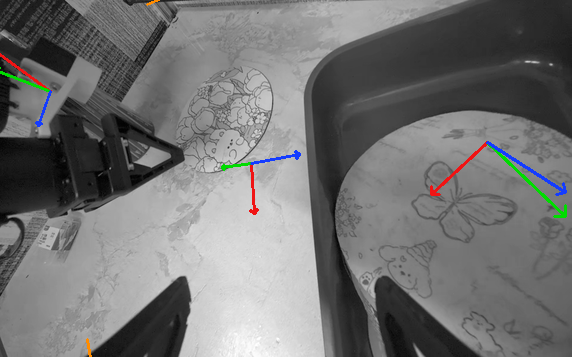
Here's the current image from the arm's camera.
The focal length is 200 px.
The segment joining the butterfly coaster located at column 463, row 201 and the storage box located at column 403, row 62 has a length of 143 mm.
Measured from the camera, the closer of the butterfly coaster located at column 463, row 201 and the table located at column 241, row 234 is the butterfly coaster.
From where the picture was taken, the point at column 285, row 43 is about 333 mm away.
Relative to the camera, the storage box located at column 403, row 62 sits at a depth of 212 mm.
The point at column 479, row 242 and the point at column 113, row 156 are 297 mm apart.
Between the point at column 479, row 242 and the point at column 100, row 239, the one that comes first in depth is the point at column 479, row 242.
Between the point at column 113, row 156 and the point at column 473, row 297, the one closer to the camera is the point at column 473, row 297.
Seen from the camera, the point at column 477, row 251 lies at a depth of 144 mm.
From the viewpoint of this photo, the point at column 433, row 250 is 153 mm away.
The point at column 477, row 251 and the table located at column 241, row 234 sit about 221 mm from each other.
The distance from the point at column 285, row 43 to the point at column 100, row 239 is 432 mm.
